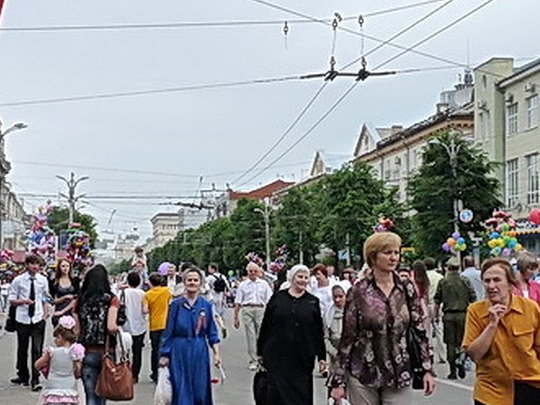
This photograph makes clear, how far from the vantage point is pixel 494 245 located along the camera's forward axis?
26.2 meters

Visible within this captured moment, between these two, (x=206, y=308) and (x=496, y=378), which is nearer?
(x=496, y=378)

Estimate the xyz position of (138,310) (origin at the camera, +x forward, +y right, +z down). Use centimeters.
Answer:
(1844, -191, 156)

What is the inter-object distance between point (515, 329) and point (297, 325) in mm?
4508

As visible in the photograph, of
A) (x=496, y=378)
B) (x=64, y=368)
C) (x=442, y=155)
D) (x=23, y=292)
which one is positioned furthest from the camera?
(x=442, y=155)

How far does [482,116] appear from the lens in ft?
222

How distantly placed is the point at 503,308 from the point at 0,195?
244 ft

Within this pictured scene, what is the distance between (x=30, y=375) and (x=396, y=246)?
1162cm

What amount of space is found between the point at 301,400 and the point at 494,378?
4360 millimetres

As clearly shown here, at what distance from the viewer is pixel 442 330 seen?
20095mm

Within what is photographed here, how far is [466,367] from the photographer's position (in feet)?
62.2

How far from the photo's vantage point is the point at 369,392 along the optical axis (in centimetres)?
810

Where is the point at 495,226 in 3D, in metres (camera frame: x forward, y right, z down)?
(29.60, 5.23, 0.57)

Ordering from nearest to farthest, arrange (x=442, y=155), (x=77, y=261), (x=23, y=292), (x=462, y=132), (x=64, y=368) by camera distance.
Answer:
(x=64, y=368), (x=23, y=292), (x=77, y=261), (x=442, y=155), (x=462, y=132)

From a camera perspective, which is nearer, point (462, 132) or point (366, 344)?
point (366, 344)

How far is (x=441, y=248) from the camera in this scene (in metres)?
47.8

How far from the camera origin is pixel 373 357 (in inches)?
318

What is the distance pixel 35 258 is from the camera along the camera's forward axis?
17.9m

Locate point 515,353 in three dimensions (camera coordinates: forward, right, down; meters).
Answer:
(7.80, 1.50, 0.92)

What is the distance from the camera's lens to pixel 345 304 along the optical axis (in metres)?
8.36

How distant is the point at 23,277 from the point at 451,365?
6249 millimetres

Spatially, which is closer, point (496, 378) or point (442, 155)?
point (496, 378)

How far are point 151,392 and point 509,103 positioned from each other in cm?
5005
